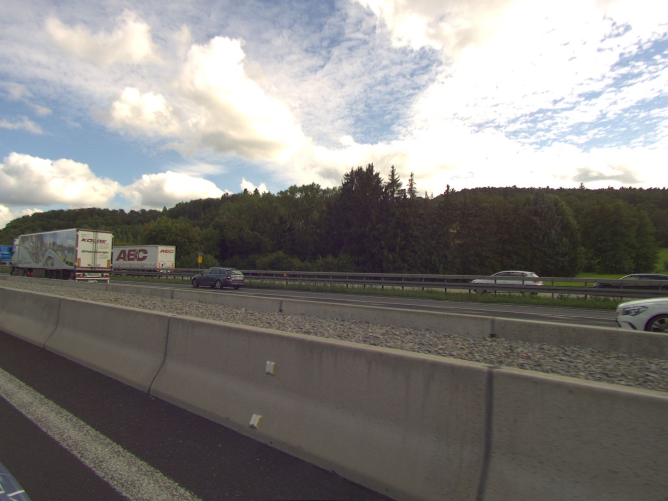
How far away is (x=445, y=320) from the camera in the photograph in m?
12.1

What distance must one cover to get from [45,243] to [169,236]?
129 feet

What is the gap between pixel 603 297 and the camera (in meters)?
19.5

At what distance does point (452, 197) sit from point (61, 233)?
61.1 meters

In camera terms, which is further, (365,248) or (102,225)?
(365,248)

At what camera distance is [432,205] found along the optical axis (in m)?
72.3

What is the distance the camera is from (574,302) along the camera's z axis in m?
19.6

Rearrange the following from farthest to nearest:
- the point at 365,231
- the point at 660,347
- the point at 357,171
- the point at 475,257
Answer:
1. the point at 357,171
2. the point at 475,257
3. the point at 365,231
4. the point at 660,347

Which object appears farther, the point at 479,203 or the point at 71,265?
the point at 479,203

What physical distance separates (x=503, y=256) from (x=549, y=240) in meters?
8.09

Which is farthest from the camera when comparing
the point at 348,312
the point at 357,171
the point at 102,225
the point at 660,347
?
the point at 357,171

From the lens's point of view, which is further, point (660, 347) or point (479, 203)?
point (479, 203)

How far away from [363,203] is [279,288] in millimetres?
43460

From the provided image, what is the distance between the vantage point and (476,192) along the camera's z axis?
75.5 m

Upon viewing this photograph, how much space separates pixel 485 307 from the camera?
1792 centimetres

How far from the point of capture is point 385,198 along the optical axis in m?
69.7

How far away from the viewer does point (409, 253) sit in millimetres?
67284

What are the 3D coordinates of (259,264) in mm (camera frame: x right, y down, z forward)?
(-13592, 2353, 74895)

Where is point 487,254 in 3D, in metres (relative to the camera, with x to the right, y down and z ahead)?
(25.32, 0.69, 70.55)

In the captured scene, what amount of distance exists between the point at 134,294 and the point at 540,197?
80.7 meters

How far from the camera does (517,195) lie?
256 ft

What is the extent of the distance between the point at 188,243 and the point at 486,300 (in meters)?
57.6

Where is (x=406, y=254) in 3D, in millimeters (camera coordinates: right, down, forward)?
(11576, 622, 67385)
